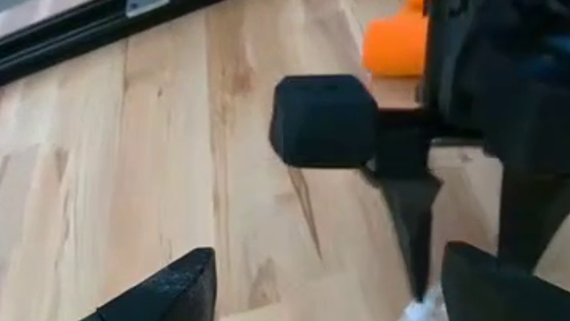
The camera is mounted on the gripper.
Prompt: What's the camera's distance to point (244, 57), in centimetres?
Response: 47.5 centimetres

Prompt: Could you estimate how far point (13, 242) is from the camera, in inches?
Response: 16.4 inches

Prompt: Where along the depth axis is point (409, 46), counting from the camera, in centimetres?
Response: 37.8 centimetres

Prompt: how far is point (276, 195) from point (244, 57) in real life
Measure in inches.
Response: 6.6 inches

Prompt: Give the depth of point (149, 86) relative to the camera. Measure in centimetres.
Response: 49.5 centimetres

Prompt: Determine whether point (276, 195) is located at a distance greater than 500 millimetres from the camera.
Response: No

